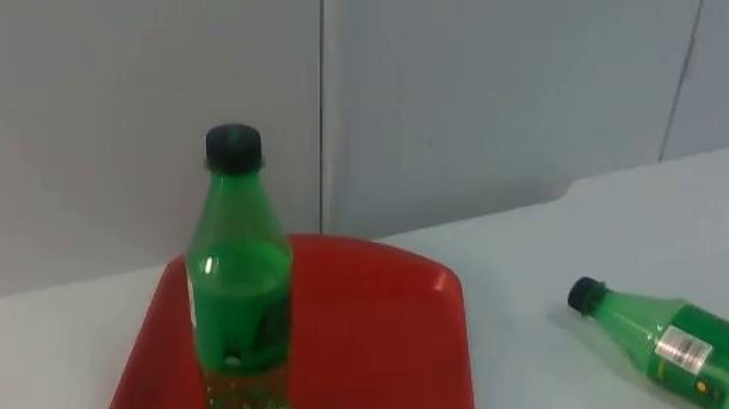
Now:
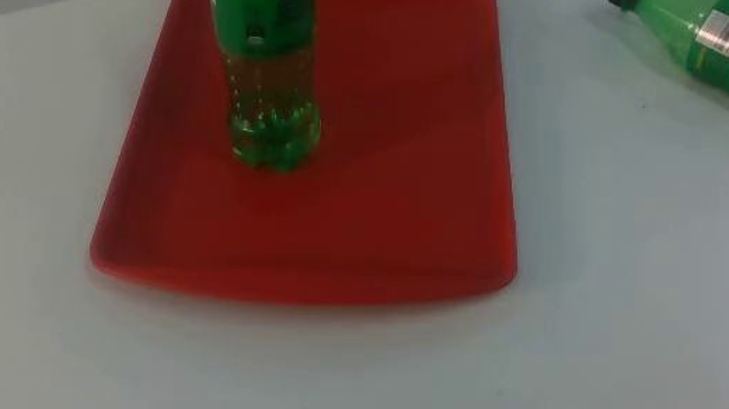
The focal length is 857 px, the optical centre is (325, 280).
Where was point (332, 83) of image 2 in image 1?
[307, 379]
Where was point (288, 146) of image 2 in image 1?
out of view
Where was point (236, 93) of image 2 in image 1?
[211, 401]
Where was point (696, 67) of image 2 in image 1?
[657, 376]
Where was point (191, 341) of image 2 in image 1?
out of view
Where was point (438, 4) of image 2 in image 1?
[408, 301]
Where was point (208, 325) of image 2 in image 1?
out of view
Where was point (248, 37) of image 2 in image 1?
[226, 357]
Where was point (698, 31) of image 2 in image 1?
[658, 342]
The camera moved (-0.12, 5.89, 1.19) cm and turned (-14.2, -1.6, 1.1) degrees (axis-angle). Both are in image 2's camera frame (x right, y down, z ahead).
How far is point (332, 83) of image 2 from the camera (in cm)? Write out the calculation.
Match in image 1: (307, 379)
Lens distortion: small
Corrected for the turn = (307, 379) rotated by (14.2, 1.6, -1.1) degrees = (331, 166)
Shift in y = 166 - 83 = 83 px
Pixels from centre = 166 - 280 = -114 px
Depth = (focal length * move down - pixels from centre * move ahead) / shift = (857 * 5.89 - (-114) * 1.19) / 83 = (5047.73 - (-135.66)) / 83 = 5183.39 / 83 = 62.5 cm
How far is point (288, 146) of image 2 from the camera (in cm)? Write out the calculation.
Match in image 1: out of view, so can't triangulate
Depth by eye ≈ 56.2 cm
